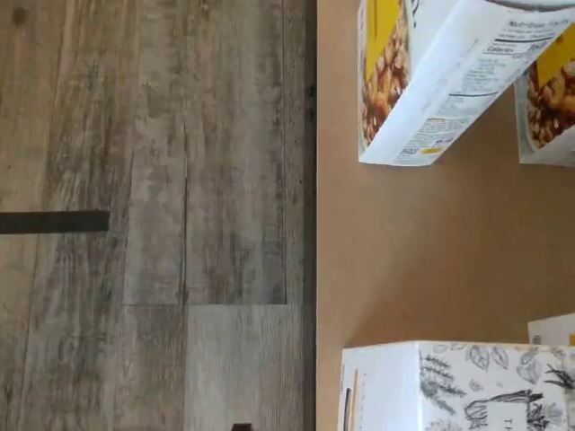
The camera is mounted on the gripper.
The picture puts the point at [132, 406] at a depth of 16.8 inches.
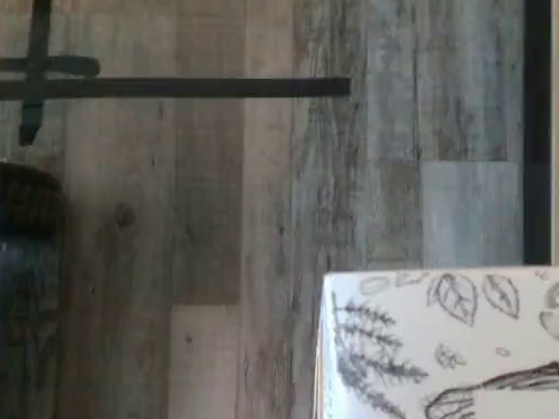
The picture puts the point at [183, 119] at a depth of 25.3 inches.
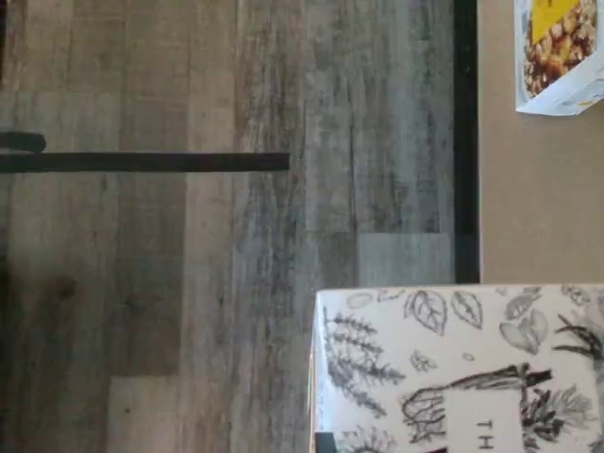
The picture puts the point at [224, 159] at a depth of 22.3 inches.
